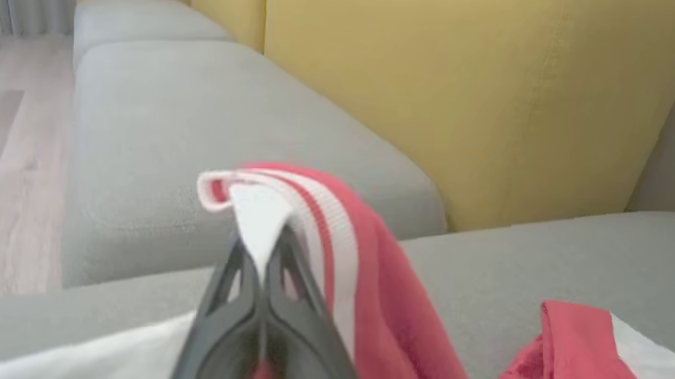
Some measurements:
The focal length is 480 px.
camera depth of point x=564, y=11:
0.68 m
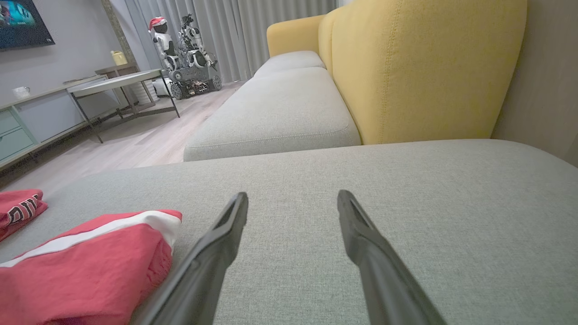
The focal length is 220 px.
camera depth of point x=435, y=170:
0.34 m
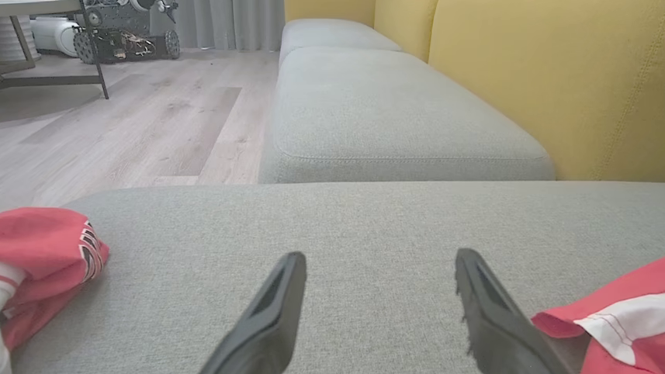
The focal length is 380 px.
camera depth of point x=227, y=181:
1.32 m
